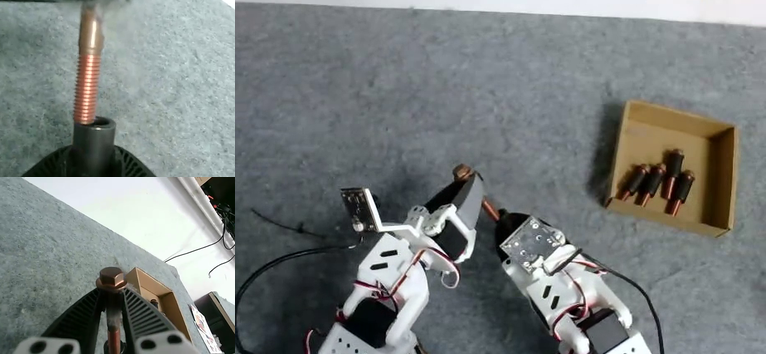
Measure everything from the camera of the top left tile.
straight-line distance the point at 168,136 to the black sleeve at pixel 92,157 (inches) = 5
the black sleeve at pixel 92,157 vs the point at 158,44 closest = black sleeve at pixel 92,157
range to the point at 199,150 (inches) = 9
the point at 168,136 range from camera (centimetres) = 22
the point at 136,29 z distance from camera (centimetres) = 30
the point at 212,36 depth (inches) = 14
